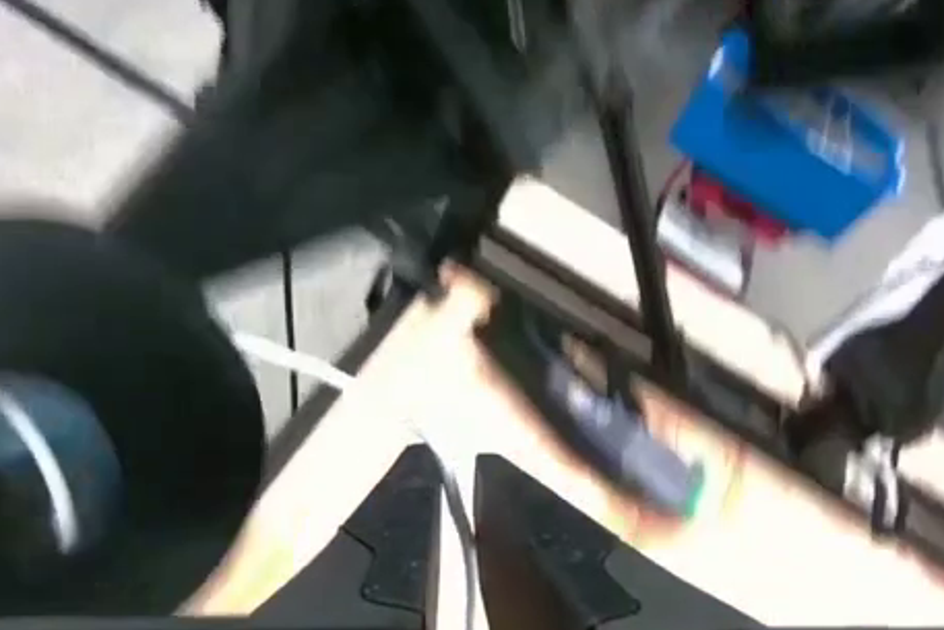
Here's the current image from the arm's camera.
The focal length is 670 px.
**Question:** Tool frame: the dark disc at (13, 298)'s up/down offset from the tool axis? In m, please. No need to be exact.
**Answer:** up by 0.03

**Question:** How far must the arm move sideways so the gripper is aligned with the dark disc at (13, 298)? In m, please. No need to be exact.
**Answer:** left by 0.06

